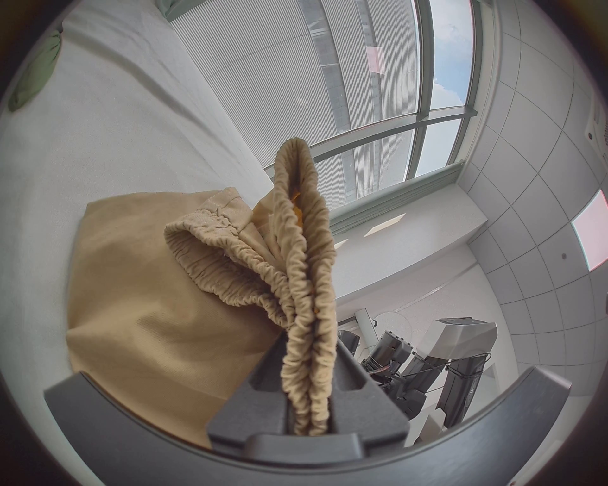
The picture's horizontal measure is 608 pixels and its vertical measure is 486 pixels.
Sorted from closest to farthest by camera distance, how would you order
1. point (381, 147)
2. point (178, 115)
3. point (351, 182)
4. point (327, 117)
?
point (178, 115)
point (327, 117)
point (381, 147)
point (351, 182)

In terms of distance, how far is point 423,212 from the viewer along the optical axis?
193.0cm

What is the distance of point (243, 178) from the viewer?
1.980 ft

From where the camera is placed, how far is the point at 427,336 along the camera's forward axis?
0.732 ft

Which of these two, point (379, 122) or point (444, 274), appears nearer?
point (379, 122)

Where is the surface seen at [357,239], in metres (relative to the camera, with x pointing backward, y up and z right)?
(-2.079, 0.049, 0.703)

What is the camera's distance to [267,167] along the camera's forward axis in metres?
1.314

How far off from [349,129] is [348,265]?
1.483 meters

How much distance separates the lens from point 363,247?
201.9cm

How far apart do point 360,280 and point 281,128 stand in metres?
1.741

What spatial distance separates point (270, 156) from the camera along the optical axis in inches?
48.80

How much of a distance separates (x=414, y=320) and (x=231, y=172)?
2812 mm

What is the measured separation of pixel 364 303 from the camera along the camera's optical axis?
92.20 inches

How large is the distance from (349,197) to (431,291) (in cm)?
196.9

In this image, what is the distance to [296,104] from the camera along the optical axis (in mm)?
937

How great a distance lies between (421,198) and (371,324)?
190.1 centimetres

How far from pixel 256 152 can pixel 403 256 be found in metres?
1.925

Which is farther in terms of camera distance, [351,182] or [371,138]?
[351,182]

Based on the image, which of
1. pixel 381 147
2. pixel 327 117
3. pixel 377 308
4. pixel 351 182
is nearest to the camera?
pixel 327 117

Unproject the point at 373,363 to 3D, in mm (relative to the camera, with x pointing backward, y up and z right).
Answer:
(-209, -189, 109)

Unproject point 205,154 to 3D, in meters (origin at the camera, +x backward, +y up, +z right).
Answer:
(-0.368, 0.240, -0.264)

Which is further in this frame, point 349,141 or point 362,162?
point 362,162

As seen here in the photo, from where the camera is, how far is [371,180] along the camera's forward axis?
1681mm
